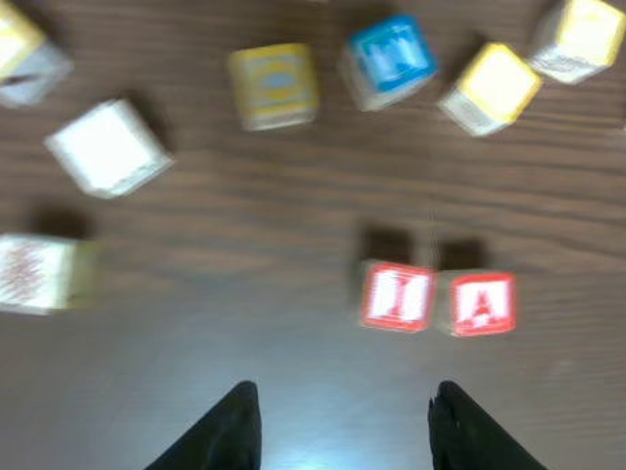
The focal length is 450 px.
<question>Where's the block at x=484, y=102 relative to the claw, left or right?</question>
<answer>right</answer>
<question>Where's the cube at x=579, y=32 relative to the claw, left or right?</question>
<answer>right</answer>
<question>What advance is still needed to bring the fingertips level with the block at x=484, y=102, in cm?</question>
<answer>15.6</answer>
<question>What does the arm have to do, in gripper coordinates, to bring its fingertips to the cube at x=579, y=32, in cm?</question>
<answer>12.0 right, 7.2 up, 17.8 forward</answer>
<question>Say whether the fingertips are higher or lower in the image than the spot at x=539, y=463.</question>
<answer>Higher</answer>
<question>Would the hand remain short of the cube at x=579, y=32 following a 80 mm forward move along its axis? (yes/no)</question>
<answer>Yes</answer>
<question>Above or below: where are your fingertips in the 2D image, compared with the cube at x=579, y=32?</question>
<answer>Below</answer>
